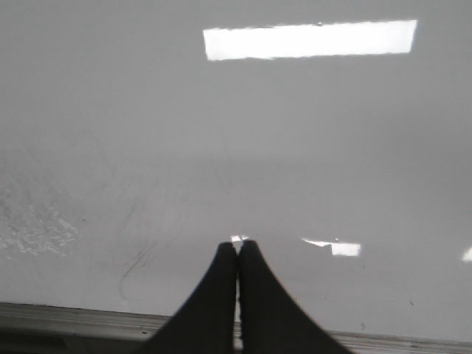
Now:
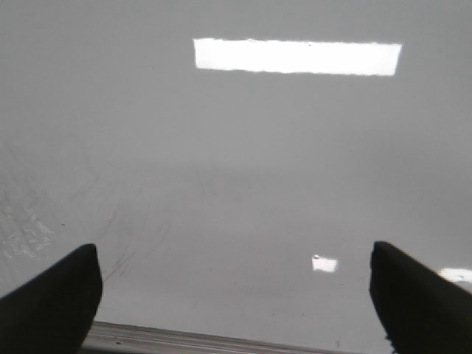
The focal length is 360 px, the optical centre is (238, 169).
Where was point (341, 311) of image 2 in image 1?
[363, 295]
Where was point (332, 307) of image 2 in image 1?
[355, 291]
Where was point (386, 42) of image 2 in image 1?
[400, 19]
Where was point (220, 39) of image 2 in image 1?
[227, 28]
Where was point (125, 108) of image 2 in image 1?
[138, 102]
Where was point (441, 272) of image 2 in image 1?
[466, 253]
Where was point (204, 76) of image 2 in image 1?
[214, 66]
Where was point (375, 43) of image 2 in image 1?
[388, 21]
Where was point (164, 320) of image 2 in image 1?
hidden
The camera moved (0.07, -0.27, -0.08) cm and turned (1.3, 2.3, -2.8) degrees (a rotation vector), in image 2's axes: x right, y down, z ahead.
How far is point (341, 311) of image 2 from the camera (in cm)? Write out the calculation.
Same point in image 1: (363, 295)
Lens distortion: small
With the camera's turn undone = (363, 295) rotated by (-1.3, -2.3, 2.8) degrees = (342, 308)
Shift in y = 308 − 311 = -3 px, too small to triangulate
Depth by eye ≈ 26.3 cm
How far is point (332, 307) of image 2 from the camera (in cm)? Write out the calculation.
Same point in image 1: (355, 291)
Lens distortion: small
With the camera's turn undone = (355, 291) rotated by (-1.3, -2.3, 2.8) degrees = (334, 304)
Shift in y = 304 − 307 = -3 px, too small to triangulate
Depth by eye ≈ 26.4 cm
